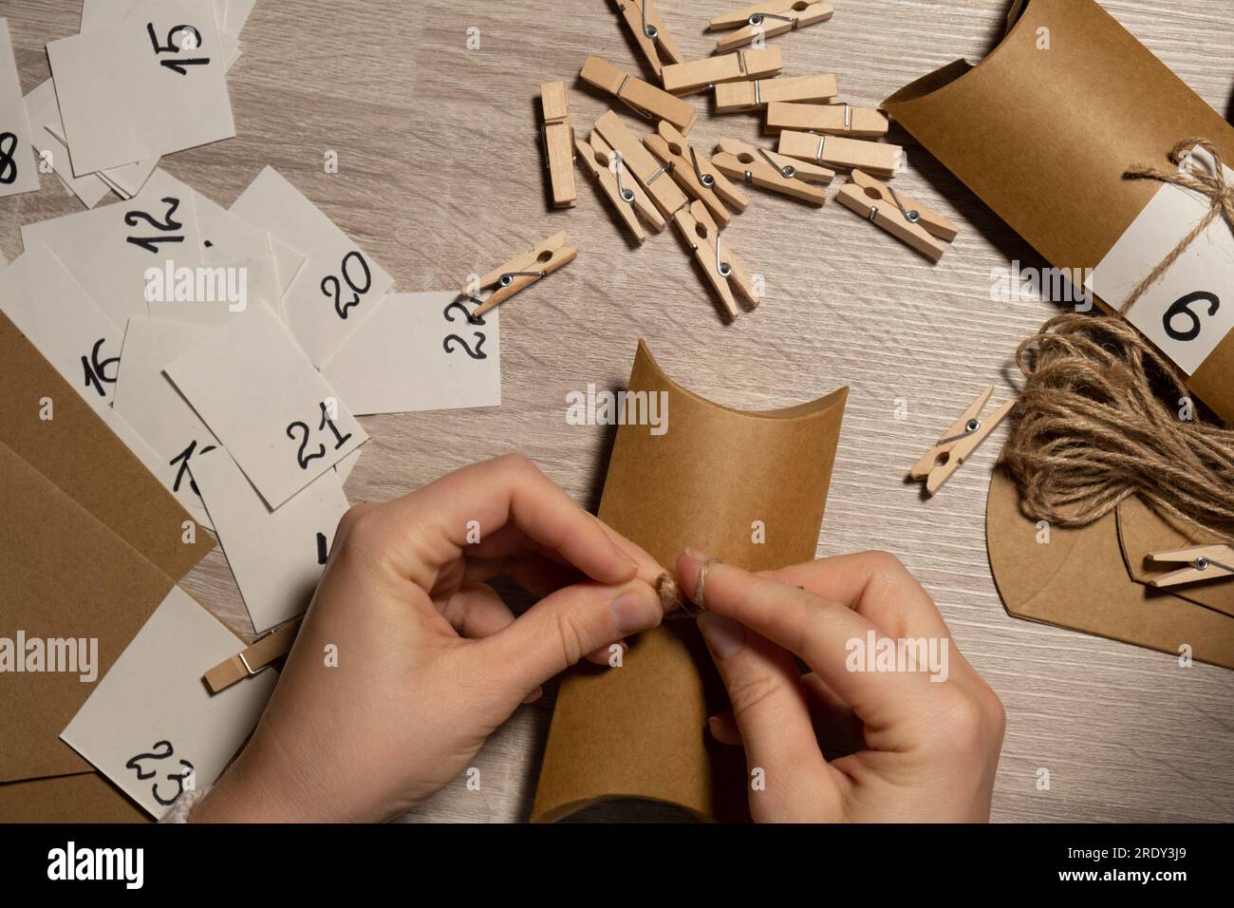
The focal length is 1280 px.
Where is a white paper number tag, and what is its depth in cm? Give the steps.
Position in the image: (169, 708)
Edge pixels: (122, 789), (216, 619)
Apparent size = √((216 - 122)² + (789 - 619)²) = 194 px
True size ≈ 6.8 cm
Depth = focal length · true size / apparent size = 1280 · 6.8 / 194 = 44.9 cm
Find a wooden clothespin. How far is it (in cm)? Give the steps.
Position in the image: (558, 143)
Edge pixels: (551, 82), (564, 206)
Apparent size = √((564 - 551)² + (206 - 82)²) = 125 px
True size ≈ 4.5 cm
Depth = focal length · true size / apparent size = 1280 · 4.5 / 125 = 46.1 cm
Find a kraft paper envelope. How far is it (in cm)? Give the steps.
Position in the image: (673, 656)
Edge pixels: (617, 797), (747, 415)
Apparent size = √((747 - 617)² + (797 - 415)²) = 404 px
True size ≈ 12.6 cm
Depth = focal length · true size / apparent size = 1280 · 12.6 / 404 = 39.9 cm
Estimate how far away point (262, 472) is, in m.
0.455
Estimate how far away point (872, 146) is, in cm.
46.3
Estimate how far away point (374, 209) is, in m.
0.471
